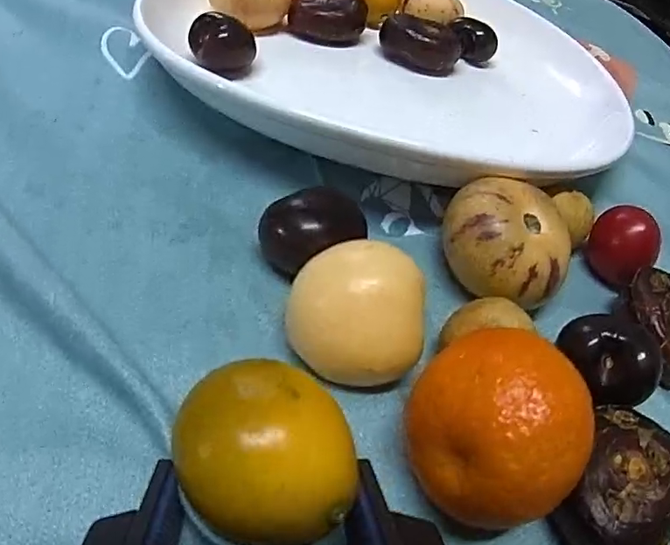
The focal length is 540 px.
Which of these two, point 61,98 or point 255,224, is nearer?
point 255,224

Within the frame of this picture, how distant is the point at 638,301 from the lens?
166mm

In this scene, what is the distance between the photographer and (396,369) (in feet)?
0.441

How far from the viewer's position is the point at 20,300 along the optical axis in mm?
138

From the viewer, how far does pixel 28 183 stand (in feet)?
0.572

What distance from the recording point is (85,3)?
0.294 metres

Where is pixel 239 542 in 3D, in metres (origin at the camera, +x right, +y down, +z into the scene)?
(-0.018, 0.054, 0.096)

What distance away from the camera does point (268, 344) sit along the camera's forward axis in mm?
148

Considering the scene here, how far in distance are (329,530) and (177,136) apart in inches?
6.49

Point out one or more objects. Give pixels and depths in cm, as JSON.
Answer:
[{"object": "white plate", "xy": [479, 109], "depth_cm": 25.6}, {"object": "orange", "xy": [500, 425], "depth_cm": 10.2}, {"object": "yellow fruit", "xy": [265, 453], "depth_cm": 9.2}, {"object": "table", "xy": [51, 271], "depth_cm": 14.9}]

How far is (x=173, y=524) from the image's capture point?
0.313 feet

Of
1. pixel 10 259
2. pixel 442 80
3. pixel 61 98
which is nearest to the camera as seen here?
pixel 10 259

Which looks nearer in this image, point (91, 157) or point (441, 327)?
point (441, 327)

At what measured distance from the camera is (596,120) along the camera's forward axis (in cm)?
25.2

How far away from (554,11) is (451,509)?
1.493ft

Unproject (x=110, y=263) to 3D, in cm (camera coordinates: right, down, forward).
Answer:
(-6.9, -0.4, 15.6)

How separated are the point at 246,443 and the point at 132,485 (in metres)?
0.040

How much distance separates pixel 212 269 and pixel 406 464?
8.1 cm
